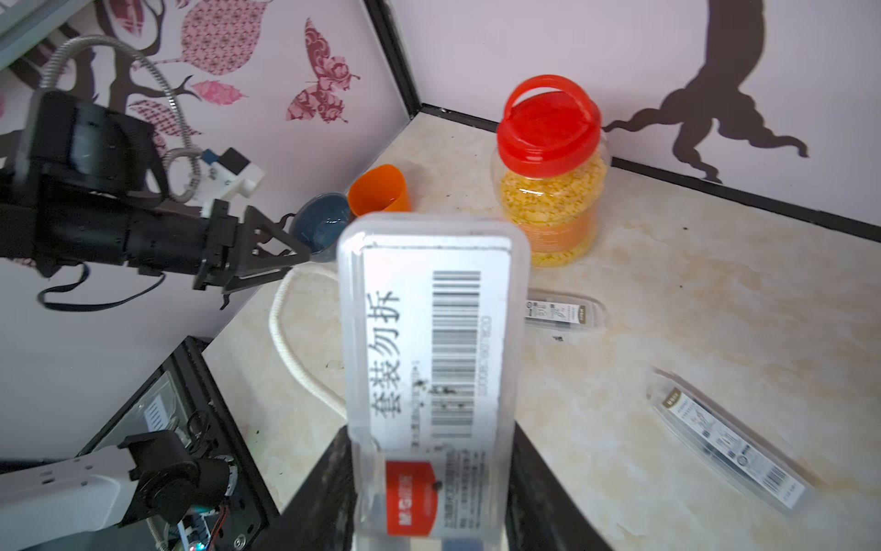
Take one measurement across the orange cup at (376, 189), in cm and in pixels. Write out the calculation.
True size ≈ 11.7 cm
Edge pixels: (348, 192), (406, 187)
Size in pixels = √((406 − 348)² + (192 − 187)²) = 58 px
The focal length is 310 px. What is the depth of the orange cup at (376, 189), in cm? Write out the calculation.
Distance from the camera = focal length × true size ÷ size in pixels = 310 × 11.7 ÷ 58 = 62.5 cm
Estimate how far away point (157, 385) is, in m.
0.621
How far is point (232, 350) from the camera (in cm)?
60.8
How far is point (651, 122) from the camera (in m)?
0.467
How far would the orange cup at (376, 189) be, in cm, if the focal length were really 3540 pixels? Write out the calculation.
Distance from the camera = focal length × true size ÷ size in pixels = 3540 × 11.7 ÷ 58 = 714.1 cm
